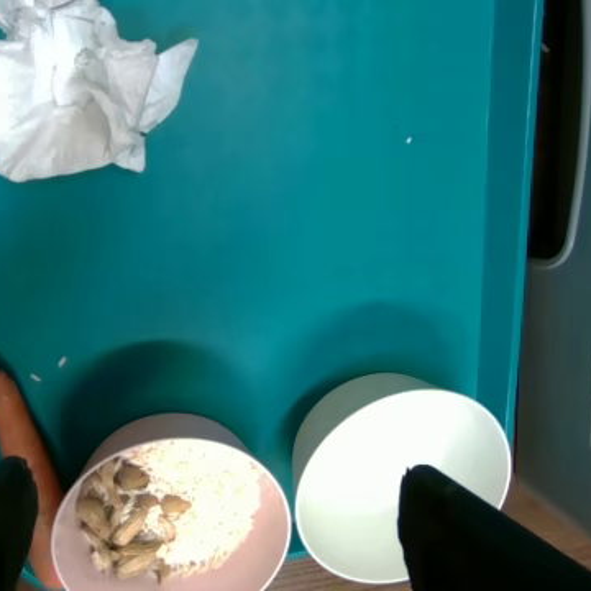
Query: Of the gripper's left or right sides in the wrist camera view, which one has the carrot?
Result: left
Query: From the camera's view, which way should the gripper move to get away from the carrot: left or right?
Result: right
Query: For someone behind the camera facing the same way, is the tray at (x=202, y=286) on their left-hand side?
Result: yes
